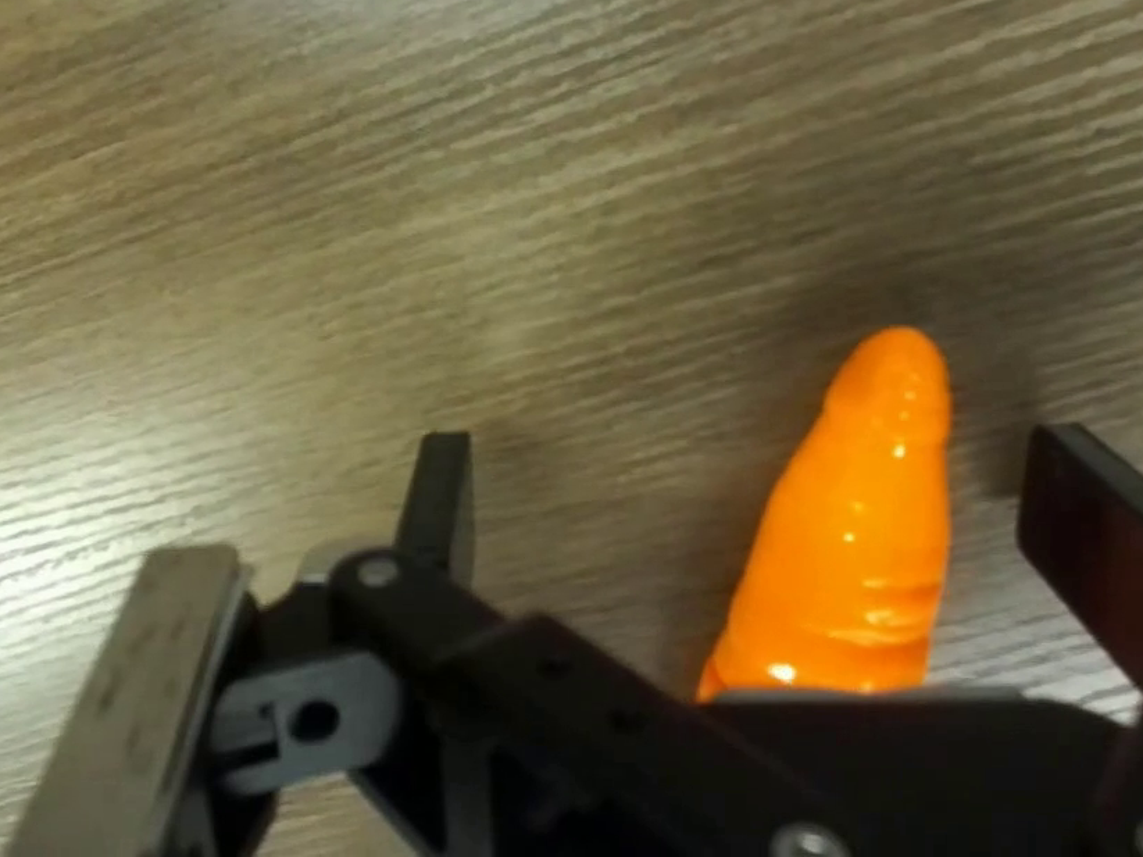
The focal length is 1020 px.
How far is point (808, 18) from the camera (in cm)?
14.9
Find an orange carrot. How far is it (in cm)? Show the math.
Pixel: (856, 538)
Edges: (768, 499), (947, 567)
Span in the image = sqrt((947 - 768)^2 + (567 - 499)^2) = 191 px
Physical span ≈ 2.8 cm
Depth = focal length * physical span / span in the image = 1020 * 2.8 / 191 = 15.0 cm
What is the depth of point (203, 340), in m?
0.18
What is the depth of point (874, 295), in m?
0.16
